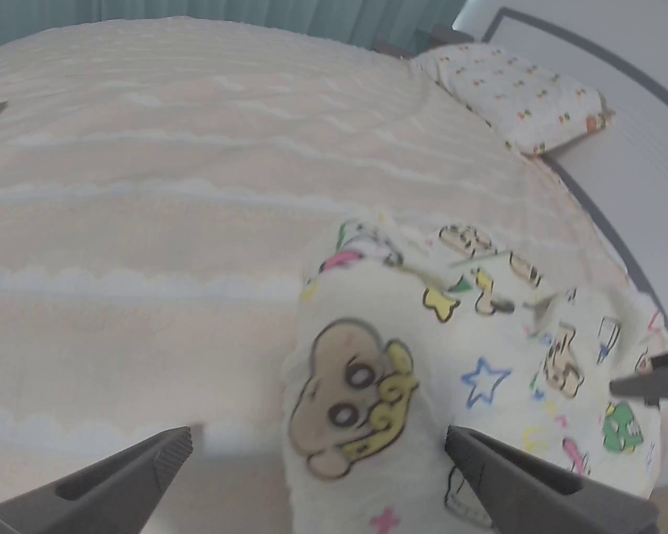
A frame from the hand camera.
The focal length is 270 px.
(1) How much distance separates the camera from point (358, 104)? Answer in millimeters.
Solution: 373
(2) Report the depth value at point (105, 436). Answer in millimeters.
Solution: 74
(3) Point (237, 201) — depth? Answer in millimeters.
Solution: 177
(4) How far back from the lens is point (249, 335)? Answer in millimeters.
Solution: 121
(5) Distance of point (182, 422) from the lens? Answer in millimeters.
Solution: 89
(6) What's the extra depth of point (182, 123) beyond point (164, 334)? Answer in millimeters.
Solution: 111
